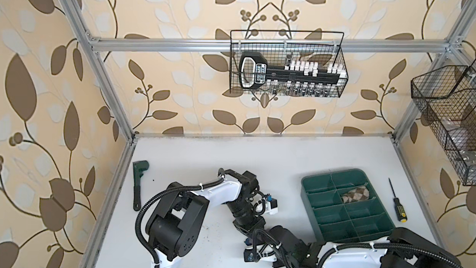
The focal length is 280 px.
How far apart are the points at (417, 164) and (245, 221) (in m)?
0.796
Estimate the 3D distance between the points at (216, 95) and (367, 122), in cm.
65.3
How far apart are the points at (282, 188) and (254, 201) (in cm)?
21.8
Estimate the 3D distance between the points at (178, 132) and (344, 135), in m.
0.741
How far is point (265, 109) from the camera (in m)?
1.154
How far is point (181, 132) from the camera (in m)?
1.254
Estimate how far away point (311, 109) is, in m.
1.175
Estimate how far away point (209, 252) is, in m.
0.914
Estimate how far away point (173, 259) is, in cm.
55.6
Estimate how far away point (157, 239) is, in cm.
56.6
